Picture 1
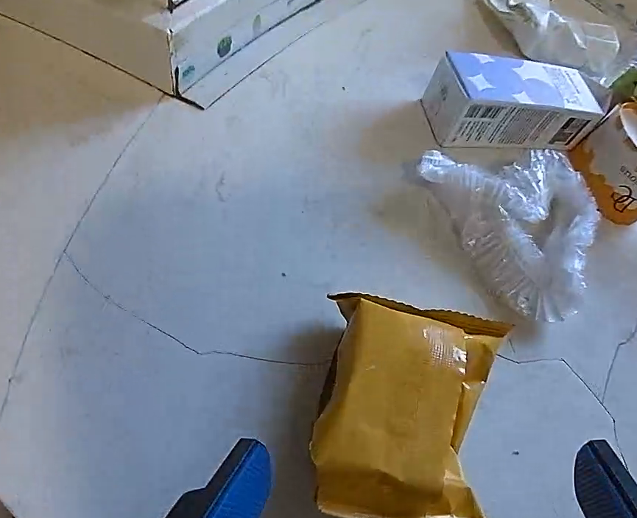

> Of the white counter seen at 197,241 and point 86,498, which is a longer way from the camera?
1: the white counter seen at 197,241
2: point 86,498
1
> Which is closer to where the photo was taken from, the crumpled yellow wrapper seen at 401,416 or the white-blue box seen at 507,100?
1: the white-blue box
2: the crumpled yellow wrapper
2
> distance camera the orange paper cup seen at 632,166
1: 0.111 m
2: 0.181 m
2
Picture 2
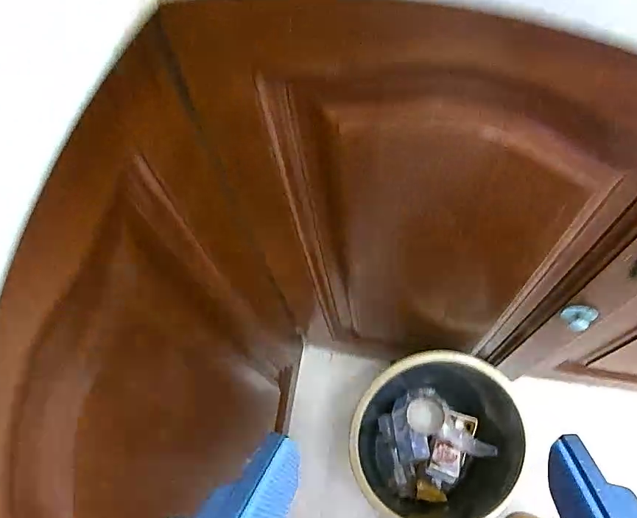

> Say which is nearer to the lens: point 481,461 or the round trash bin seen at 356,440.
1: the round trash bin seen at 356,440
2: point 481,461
1
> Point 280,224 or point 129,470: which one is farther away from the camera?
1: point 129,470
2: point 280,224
2
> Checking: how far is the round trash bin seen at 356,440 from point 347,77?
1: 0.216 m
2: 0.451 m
2
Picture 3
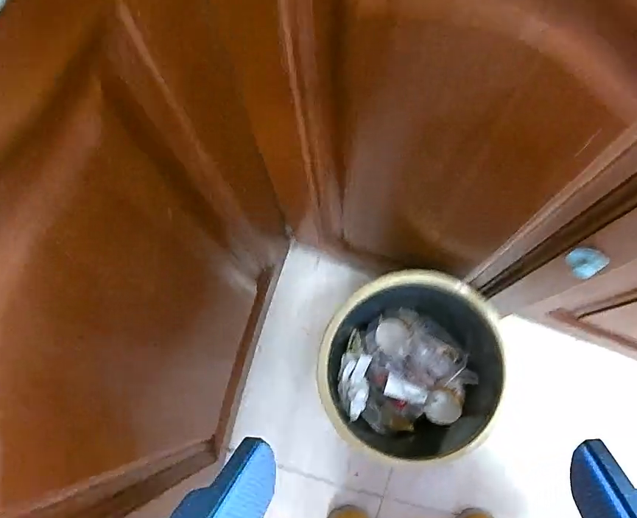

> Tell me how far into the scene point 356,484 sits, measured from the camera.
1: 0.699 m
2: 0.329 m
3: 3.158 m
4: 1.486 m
1
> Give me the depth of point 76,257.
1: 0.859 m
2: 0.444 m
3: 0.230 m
3
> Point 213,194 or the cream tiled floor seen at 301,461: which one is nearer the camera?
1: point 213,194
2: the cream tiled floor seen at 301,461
1
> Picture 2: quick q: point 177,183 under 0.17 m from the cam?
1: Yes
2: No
2
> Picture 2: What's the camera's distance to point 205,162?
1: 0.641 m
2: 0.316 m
2
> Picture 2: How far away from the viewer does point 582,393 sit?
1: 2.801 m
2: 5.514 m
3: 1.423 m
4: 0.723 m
4
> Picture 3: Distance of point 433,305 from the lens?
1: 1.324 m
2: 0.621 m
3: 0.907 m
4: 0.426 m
2
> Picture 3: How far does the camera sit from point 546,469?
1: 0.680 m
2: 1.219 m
1
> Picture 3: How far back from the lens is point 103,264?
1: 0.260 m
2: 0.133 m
1
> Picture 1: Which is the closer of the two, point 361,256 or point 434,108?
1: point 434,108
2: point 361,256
2
